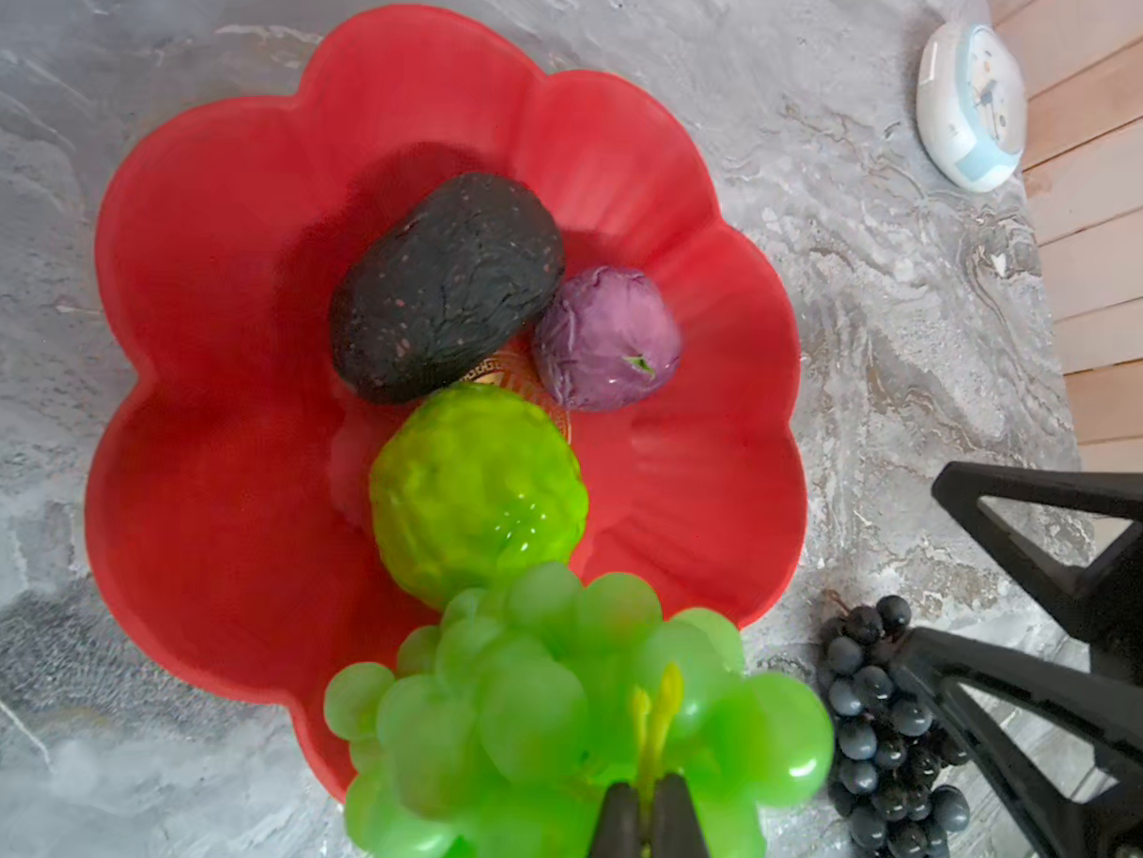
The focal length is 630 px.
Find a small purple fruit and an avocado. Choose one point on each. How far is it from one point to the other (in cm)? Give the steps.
Small purple fruit: pixel (608, 335), depth ≈ 22.7 cm
Avocado: pixel (458, 277), depth ≈ 19.7 cm
Difference across the image ≈ 4.7 cm
Depth difference = 22.7 - 19.7 = 3.0 cm
Total distance = √(difference across the image² + depth difference²) = √(4.7² + 3.0²) = 5.6 cm
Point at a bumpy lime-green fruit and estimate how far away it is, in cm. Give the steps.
Location: (477, 488)
Opposite edges: (374, 523), (571, 450)
Apparent size = √((571 - 374)² + (523 - 450)²) = 210 px
Actual size ≈ 6.3 cm
Distance = focal length · actual size / apparent size = 630 · 6.3 / 210 = 18.9 cm
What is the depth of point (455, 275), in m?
0.196
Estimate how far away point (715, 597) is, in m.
0.266
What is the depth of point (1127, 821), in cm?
14.7
